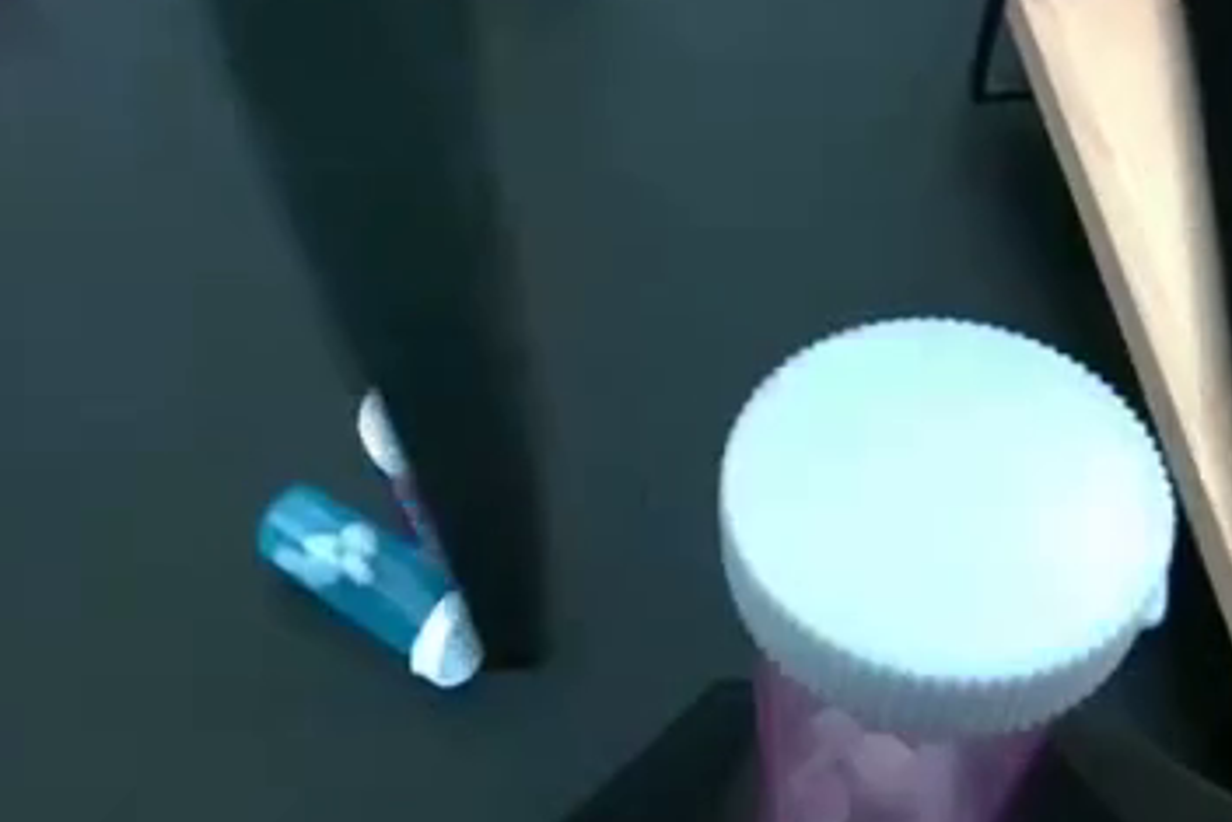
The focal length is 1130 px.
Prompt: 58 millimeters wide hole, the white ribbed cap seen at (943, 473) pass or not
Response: yep

